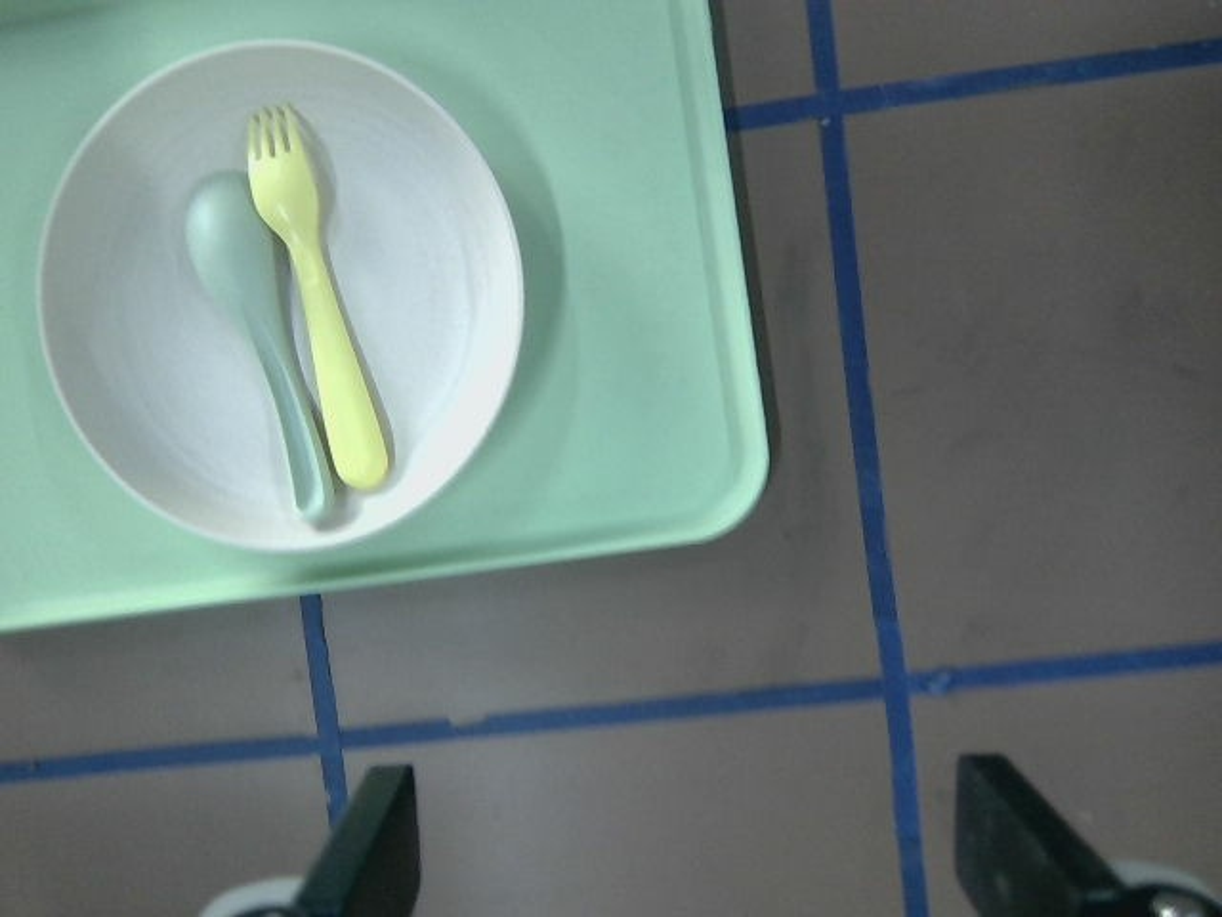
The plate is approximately 194mm in width.
